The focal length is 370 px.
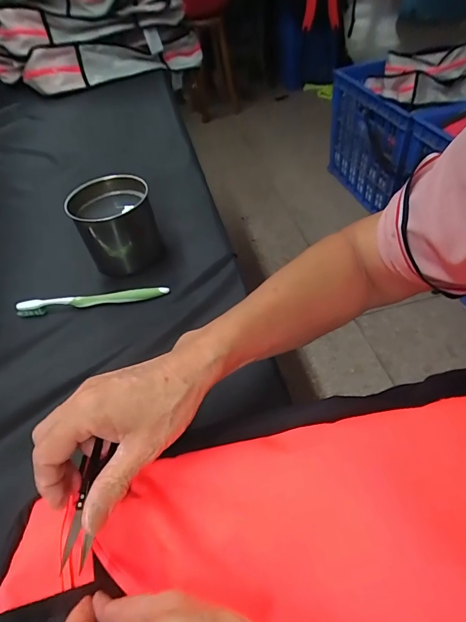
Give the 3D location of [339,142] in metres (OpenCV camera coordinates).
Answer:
(0.584, -0.925, 2.060)

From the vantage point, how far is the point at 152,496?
0.900 ft

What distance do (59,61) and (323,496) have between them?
1402 millimetres

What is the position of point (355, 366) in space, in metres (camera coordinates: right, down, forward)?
(0.415, 0.187, 1.265)

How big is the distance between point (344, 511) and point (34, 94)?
1415 millimetres

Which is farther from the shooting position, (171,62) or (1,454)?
(171,62)

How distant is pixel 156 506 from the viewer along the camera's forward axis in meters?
0.27

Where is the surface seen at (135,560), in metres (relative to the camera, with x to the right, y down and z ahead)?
(-0.066, 0.170, 0.256)

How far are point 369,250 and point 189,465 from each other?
0.25 meters

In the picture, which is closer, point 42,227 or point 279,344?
point 279,344

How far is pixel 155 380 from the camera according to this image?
0.853 feet

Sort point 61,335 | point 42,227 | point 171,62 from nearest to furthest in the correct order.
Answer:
point 61,335 < point 42,227 < point 171,62

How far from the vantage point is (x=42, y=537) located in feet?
0.86

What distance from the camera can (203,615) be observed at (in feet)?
0.68

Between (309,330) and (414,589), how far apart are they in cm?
20.2

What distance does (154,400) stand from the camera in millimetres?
253

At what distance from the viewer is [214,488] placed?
27.5 cm

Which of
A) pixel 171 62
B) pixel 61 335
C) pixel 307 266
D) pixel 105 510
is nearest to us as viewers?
pixel 105 510

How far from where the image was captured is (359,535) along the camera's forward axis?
9.71 inches

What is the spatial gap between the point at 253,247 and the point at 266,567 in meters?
1.56

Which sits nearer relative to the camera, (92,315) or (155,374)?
(155,374)

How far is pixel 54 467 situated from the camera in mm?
246

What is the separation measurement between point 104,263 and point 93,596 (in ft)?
1.18
